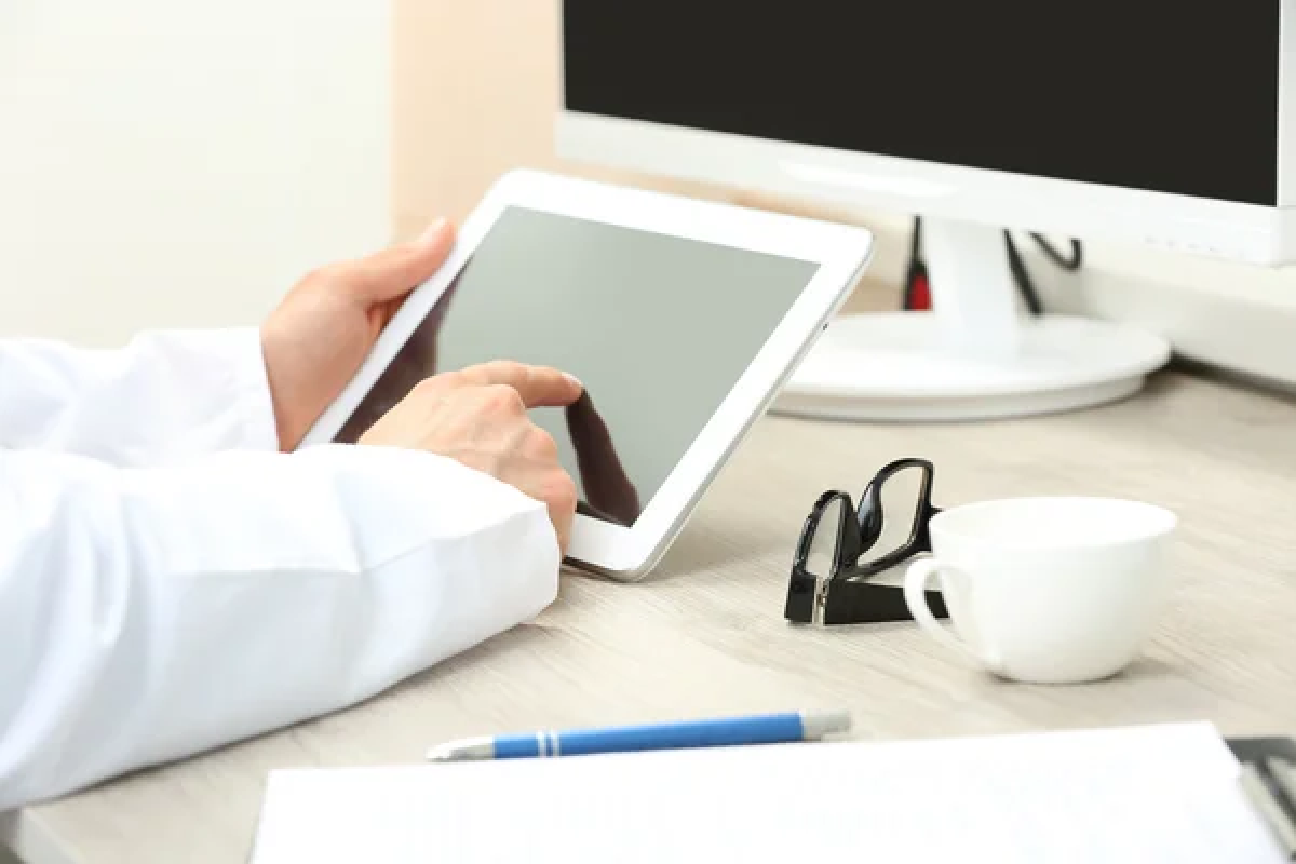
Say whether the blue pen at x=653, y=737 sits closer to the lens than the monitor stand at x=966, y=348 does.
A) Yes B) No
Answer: A)
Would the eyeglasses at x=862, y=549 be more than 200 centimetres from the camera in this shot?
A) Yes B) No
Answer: B)
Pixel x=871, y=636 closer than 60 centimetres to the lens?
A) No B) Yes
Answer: A)
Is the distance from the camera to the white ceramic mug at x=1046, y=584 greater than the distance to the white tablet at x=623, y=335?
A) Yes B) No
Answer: B)
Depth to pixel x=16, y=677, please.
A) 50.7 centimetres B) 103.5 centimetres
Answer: B)
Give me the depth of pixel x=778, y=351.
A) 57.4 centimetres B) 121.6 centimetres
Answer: B)
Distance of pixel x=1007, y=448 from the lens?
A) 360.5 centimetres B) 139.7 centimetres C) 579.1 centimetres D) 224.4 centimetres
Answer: B)
